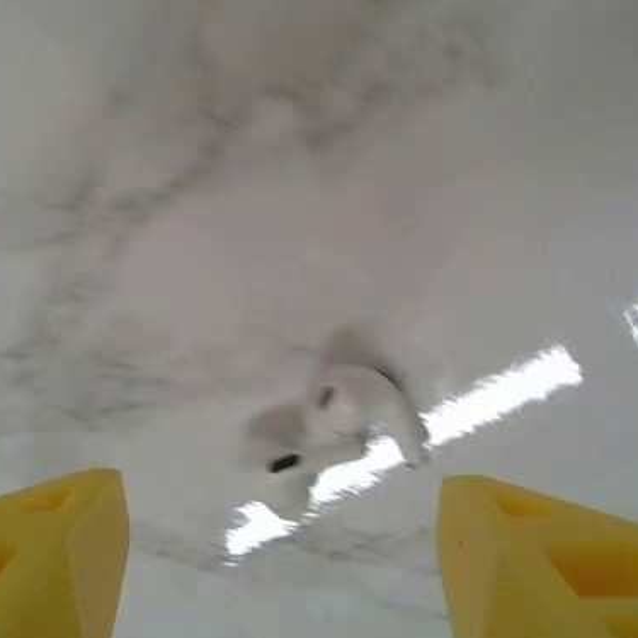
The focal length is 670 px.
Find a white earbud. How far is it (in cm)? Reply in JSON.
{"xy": [353, 398], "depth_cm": 16.9}
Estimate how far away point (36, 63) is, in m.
0.168
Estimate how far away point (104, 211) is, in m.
0.174
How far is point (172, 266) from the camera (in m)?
0.173
